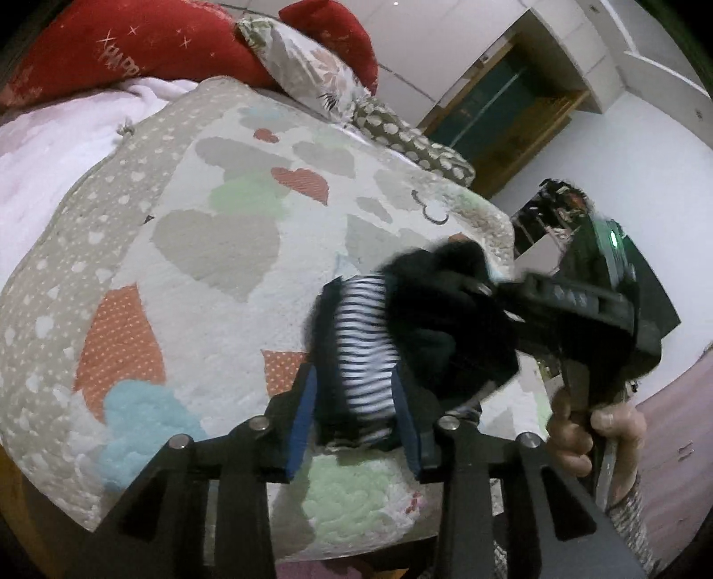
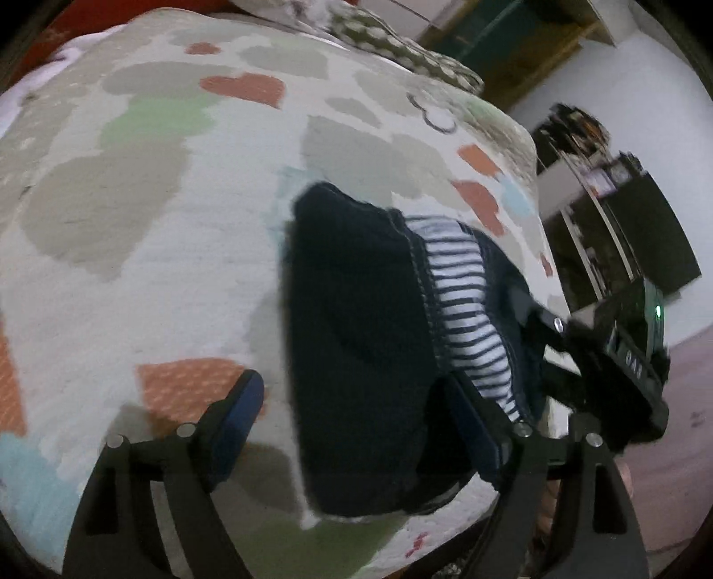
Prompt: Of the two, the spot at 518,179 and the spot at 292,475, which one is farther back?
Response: The spot at 518,179

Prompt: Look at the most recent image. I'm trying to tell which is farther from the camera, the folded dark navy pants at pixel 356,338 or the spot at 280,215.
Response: The spot at 280,215

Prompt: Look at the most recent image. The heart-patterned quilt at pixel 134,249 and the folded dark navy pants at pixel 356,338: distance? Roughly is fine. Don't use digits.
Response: Twelve centimetres

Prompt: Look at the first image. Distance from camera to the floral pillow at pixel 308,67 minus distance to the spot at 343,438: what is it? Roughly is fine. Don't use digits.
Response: Thirty-one centimetres

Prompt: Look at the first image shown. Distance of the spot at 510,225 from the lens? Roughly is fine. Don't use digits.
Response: Sixty-three centimetres

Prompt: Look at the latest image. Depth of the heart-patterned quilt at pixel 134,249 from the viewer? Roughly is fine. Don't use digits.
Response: Ten centimetres

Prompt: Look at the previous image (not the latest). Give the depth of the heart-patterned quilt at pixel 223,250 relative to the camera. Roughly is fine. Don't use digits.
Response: Twenty-three centimetres

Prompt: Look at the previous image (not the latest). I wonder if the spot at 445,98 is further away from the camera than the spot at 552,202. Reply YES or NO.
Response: YES

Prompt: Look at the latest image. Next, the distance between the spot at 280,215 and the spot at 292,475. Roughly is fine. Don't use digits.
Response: Fourteen centimetres

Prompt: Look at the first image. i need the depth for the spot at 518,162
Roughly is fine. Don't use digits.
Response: Two hundred seventeen centimetres

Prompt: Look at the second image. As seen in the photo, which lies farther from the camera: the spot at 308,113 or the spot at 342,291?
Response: The spot at 308,113

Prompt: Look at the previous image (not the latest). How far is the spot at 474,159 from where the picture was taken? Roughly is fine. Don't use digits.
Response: Two hundred eighty-five centimetres

